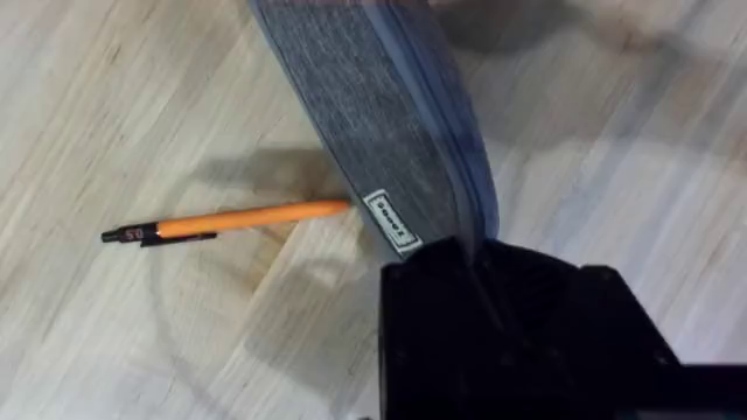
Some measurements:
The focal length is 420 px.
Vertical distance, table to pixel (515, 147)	0.00 meters
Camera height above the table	0.27 meters
